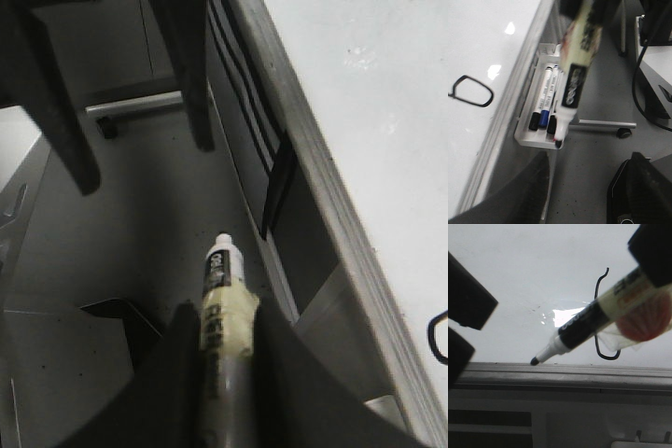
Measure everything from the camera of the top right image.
The distance separating the pen tray @ (x=533, y=140) from the fingertips is thirty-one centimetres.
